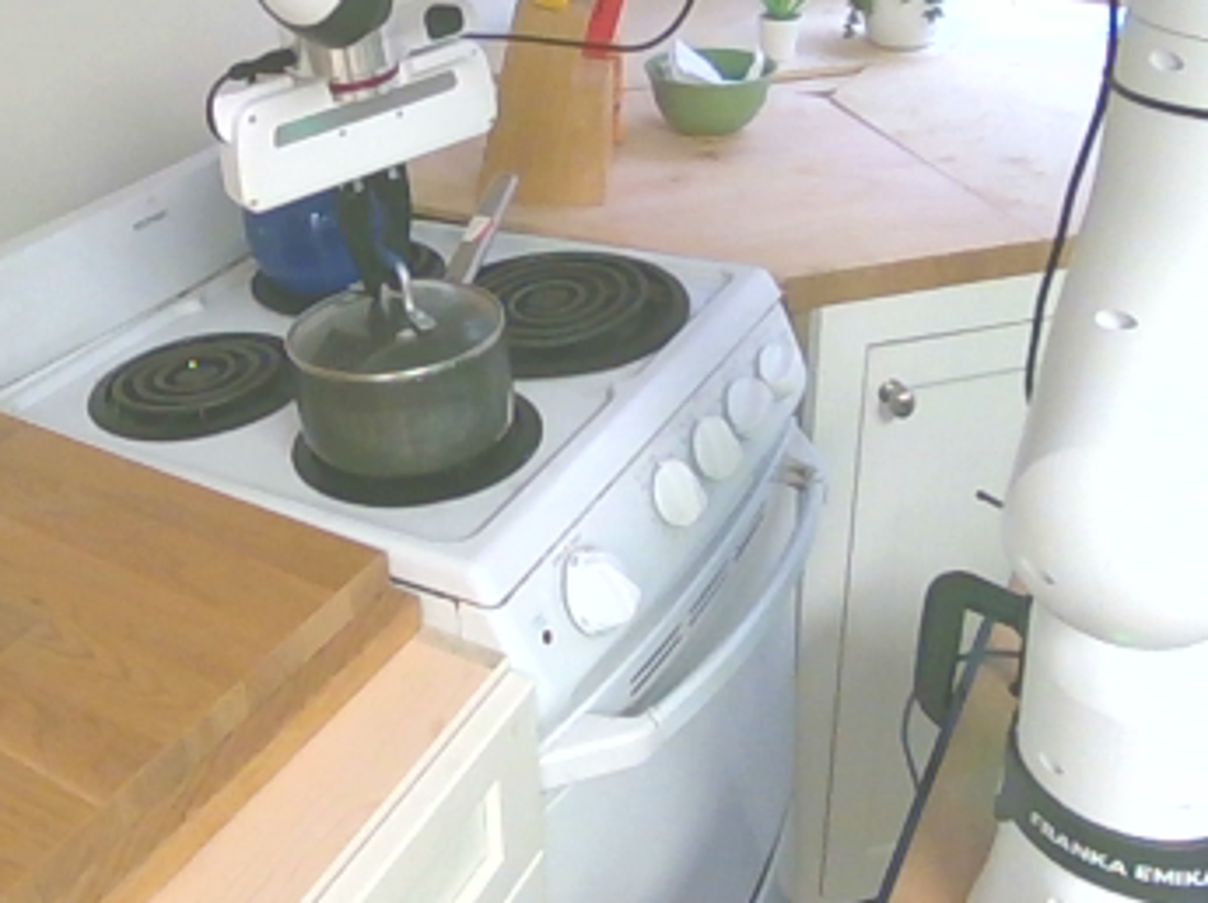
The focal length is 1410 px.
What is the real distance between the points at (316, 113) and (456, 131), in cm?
10.9
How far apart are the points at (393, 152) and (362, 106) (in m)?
0.04
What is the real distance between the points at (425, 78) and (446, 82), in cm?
1.7
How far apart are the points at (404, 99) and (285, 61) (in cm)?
9.0
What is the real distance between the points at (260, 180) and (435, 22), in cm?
15.5
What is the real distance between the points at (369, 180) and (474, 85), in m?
0.10
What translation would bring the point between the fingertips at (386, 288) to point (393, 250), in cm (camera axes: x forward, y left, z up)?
-2.1, -0.5, 2.8
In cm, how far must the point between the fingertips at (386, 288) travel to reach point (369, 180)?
9.0
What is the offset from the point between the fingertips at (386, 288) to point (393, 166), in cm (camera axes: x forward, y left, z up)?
-4.2, -0.5, 8.5
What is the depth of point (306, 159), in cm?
93.2
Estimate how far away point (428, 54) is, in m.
0.94
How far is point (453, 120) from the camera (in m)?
0.98
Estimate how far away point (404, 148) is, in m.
0.97
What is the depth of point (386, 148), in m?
0.96
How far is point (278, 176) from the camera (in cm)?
92.5
